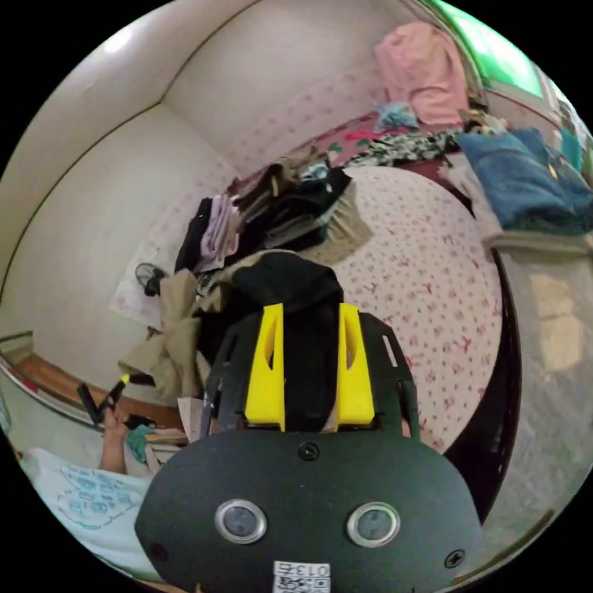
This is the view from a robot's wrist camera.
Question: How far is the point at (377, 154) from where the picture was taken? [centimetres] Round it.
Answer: Roughly 76 cm.

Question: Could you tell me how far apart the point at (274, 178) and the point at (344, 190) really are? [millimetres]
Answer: Roughly 328 mm.

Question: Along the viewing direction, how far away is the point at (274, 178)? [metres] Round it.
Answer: Roughly 0.42 m.

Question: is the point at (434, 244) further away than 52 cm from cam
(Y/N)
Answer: N.

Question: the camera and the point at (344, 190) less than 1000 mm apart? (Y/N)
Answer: Y.

